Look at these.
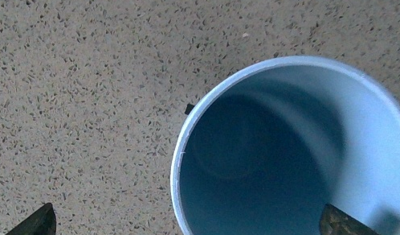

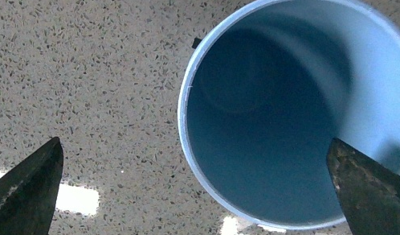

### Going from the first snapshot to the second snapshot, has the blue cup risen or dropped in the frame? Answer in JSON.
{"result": "risen"}

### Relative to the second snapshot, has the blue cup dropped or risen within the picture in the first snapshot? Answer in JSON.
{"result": "dropped"}

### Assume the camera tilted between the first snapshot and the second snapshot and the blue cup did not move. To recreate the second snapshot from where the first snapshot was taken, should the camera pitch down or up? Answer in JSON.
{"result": "down"}

